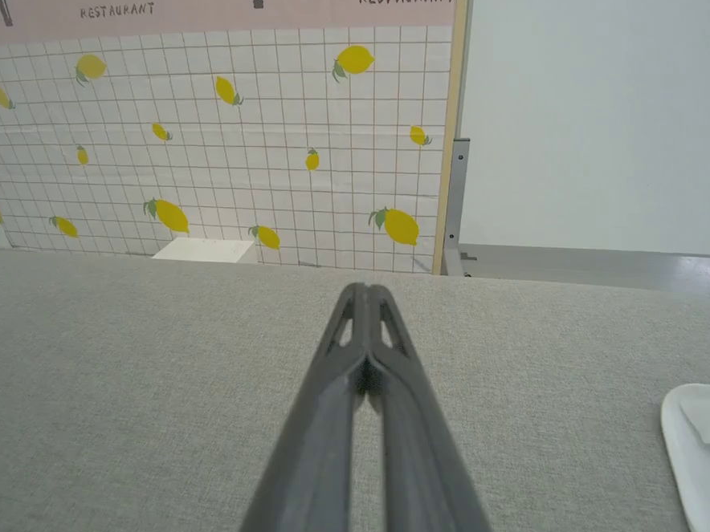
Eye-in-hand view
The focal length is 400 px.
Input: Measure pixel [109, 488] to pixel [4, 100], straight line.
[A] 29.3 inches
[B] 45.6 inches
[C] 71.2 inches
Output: B
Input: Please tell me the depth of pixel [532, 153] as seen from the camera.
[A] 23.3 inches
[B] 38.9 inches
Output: B
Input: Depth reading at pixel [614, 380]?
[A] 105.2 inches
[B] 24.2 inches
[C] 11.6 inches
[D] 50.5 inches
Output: C
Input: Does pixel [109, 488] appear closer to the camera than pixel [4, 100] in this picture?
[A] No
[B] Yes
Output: B
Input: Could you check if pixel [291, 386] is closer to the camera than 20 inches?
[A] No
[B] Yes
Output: B
